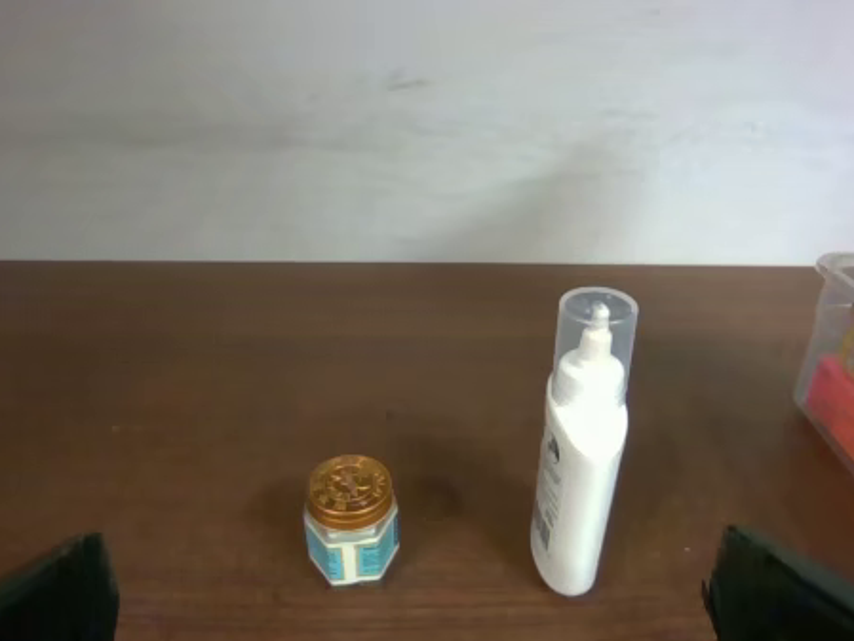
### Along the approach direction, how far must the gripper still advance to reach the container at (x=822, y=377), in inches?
11 inches

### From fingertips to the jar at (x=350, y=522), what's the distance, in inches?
7 inches

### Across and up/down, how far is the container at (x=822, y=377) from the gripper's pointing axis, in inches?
10 inches to the right / 5 inches down

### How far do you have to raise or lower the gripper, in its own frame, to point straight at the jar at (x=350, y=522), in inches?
5 inches down

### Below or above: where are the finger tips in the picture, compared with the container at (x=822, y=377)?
below

